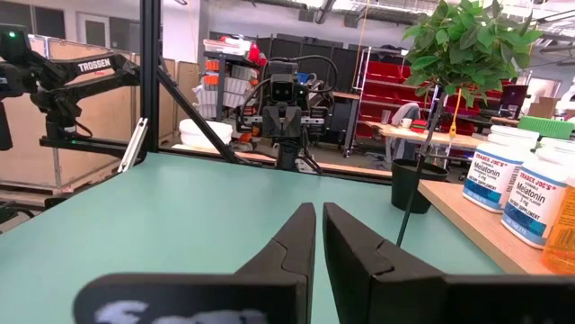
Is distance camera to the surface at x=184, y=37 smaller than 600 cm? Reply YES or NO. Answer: YES
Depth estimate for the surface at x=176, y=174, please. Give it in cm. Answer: Around 65.5 cm
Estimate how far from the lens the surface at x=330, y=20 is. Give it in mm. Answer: Around 4251 mm
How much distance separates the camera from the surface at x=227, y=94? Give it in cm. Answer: Around 283.0 cm
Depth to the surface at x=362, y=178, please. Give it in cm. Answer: Around 80.2 cm
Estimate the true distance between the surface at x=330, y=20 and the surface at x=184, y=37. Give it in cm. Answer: Around 213.2 cm
